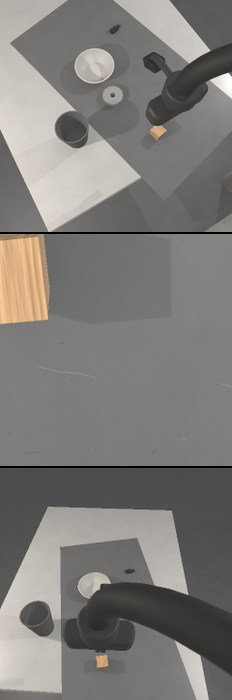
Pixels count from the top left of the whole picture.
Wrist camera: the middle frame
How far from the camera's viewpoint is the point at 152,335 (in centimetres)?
25.6

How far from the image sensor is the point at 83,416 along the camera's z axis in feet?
0.893

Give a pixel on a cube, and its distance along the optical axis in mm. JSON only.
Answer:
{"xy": [1, 270], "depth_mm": 206}

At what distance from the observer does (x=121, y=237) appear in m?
0.236

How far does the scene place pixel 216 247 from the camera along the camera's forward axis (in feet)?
0.791

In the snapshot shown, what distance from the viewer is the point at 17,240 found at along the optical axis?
0.202 metres

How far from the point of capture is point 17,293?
0.691ft

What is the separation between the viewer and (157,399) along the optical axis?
0.888ft
